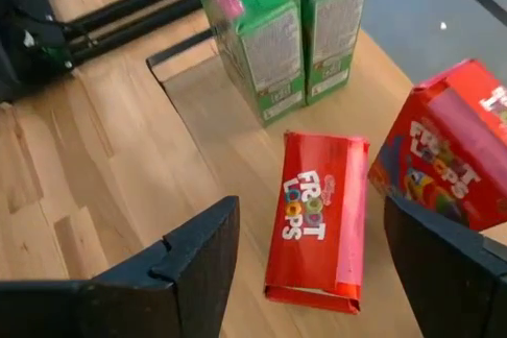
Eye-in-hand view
- Please work out how wide the red cereal box at (315,258) is. Answer in millimetres. Digits only.
= 36
- What depth would a depth sensor at the camera report for the red cereal box at (315,258) in millimetres? Digits only.
= 129
- How long is the red cereal box at (315,258), as best you can tell in millimetres? Digits only.
= 71
